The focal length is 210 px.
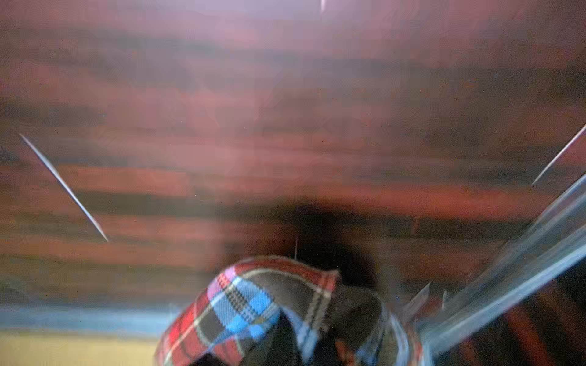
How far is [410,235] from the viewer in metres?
0.241

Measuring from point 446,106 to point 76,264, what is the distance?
1.538 ft

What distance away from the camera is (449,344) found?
36.2 cm

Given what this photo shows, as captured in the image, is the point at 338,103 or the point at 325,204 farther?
the point at 325,204

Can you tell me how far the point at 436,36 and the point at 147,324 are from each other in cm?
59.0

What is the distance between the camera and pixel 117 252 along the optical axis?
0.869 feet

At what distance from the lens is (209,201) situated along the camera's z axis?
20.5 cm

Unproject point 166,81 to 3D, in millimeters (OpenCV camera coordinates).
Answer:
(-91, -64, 144)

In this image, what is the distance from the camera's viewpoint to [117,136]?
0.167m

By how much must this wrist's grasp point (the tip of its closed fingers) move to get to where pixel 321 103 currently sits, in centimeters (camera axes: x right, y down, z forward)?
(2.0, -10.3, 5.8)

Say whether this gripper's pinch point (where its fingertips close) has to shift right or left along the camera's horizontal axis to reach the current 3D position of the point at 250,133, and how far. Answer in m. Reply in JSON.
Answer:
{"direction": "left", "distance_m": 0.035}

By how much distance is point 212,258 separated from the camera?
26.9 cm

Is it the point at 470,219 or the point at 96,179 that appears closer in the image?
the point at 96,179

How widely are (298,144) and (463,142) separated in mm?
137

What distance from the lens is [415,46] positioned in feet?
0.430

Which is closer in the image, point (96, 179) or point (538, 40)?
point (538, 40)

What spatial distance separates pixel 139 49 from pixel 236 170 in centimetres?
10.1

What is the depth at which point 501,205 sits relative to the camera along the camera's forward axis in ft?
0.697

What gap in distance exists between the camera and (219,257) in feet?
0.880

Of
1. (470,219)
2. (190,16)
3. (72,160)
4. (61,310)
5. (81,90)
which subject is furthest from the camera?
(61,310)

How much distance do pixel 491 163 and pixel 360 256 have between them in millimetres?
164

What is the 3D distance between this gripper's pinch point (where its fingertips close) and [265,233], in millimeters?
149

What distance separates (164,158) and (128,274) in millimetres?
237

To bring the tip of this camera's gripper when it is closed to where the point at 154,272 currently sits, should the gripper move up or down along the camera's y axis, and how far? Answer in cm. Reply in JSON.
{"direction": "down", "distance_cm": 7.7}

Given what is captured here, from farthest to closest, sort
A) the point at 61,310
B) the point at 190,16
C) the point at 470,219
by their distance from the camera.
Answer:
the point at 61,310 → the point at 470,219 → the point at 190,16

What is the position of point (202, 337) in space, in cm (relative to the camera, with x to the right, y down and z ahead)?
(-3.4, 5.4, 7.5)

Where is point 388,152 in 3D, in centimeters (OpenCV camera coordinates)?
(8.0, -2.2, 17.6)
